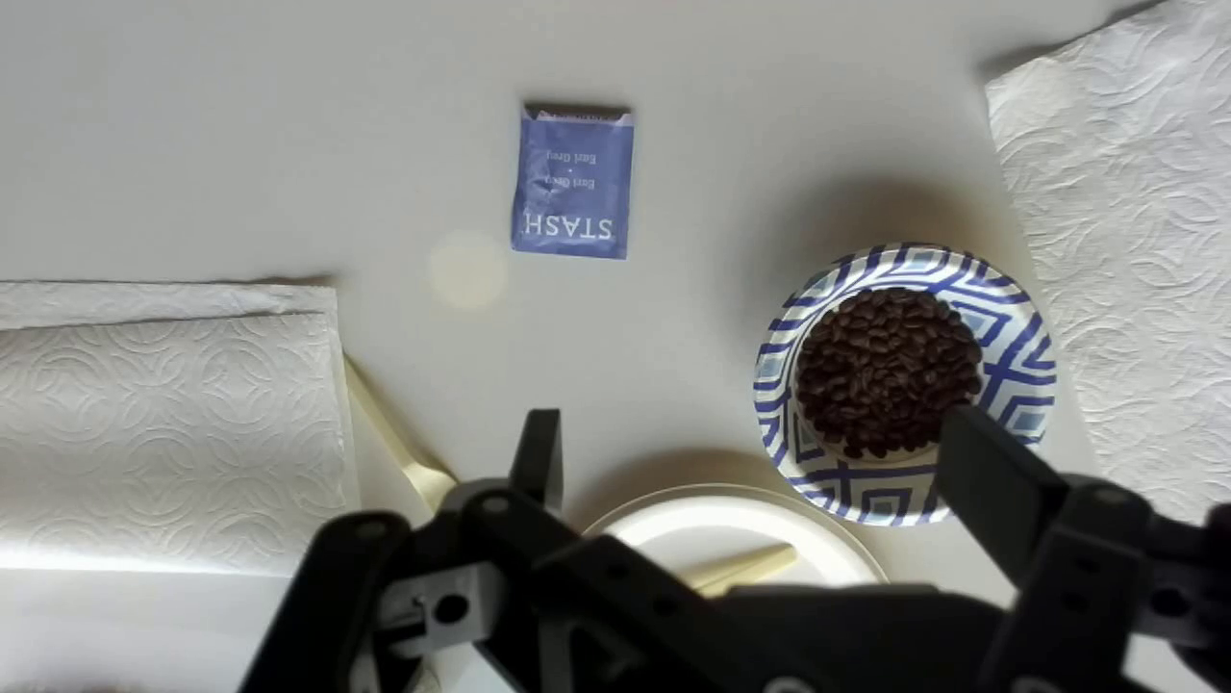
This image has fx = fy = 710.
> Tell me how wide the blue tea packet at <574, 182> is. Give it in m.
0.062m.
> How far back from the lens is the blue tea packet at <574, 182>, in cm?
38.6cm.
